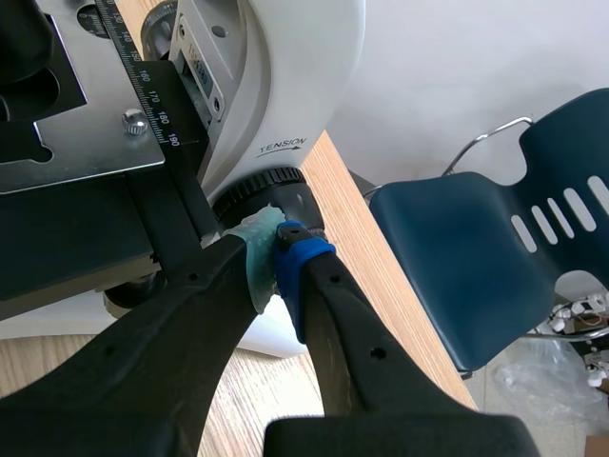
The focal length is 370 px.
Query: Does the gap between the lens and the blue chair at (514, 257) exceed 200 centimetres?
Result: No.
Query: Which is farther out, the surface at (186, 91) or the surface at (255, 288)?
Result: surface at (186, 91)
Query: How far away from the viewer does the surface at (191, 206) sit in cm? Just the number.
Result: 13.1
